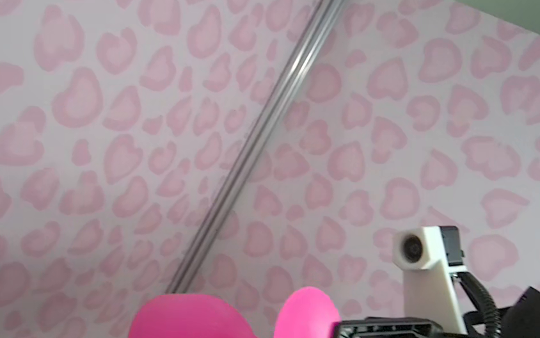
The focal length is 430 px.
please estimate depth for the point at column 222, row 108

The point at column 222, row 108 has a depth from the camera of 30.9 in.

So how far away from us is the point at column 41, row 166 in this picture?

The point at column 41, row 166 is at a depth of 21.0 in.

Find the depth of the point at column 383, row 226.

Seen from the camera, the point at column 383, row 226 lies at a depth of 31.7 in.

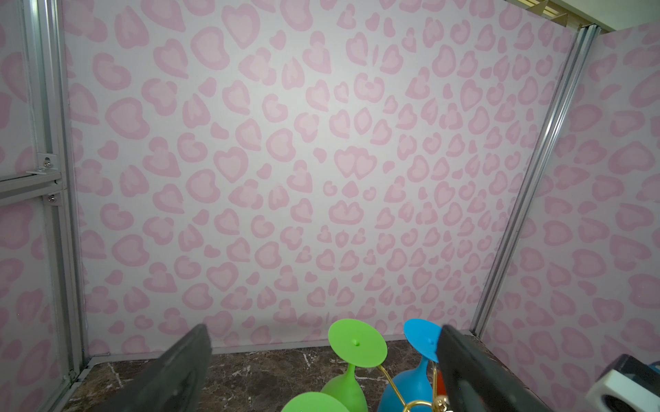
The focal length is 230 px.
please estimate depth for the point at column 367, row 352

The point at column 367, row 352 has a depth from the camera of 11.1 in.

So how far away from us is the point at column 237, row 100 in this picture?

The point at column 237, row 100 is at a depth of 19.6 in.

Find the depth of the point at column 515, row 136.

Seen from the camera, the point at column 515, row 136 lies at a depth of 27.9 in.

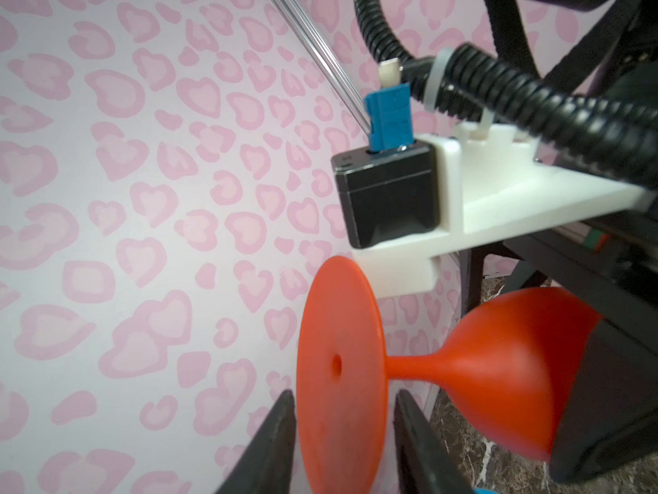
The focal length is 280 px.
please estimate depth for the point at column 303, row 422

The point at column 303, row 422 has a depth from the camera of 4.4 in.

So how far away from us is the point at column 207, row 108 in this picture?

The point at column 207, row 108 is at a depth of 19.6 in.

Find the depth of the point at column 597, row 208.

Seen from the camera, the point at column 597, row 208 lies at a depth of 3.1 in.

